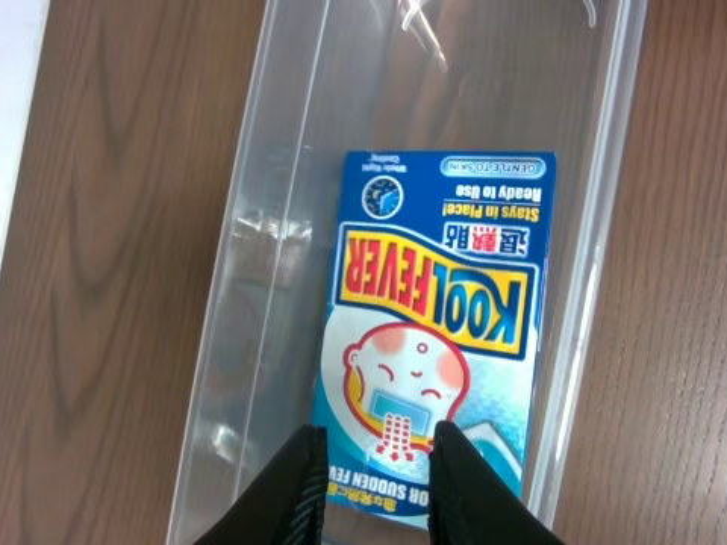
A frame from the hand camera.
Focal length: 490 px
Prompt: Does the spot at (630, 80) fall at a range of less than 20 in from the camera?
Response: yes

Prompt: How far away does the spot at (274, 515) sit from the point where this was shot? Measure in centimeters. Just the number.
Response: 6.0

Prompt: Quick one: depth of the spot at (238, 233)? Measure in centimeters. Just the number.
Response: 18.7

